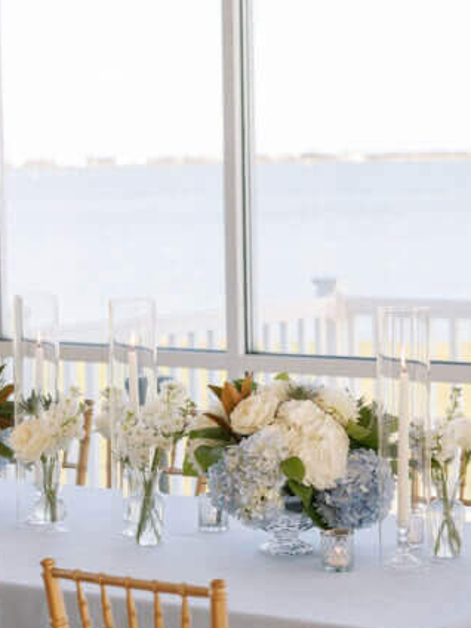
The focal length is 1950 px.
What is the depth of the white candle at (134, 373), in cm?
399.6
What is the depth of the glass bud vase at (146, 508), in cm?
411.7
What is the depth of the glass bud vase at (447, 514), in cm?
386.7
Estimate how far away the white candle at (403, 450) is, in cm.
374.2
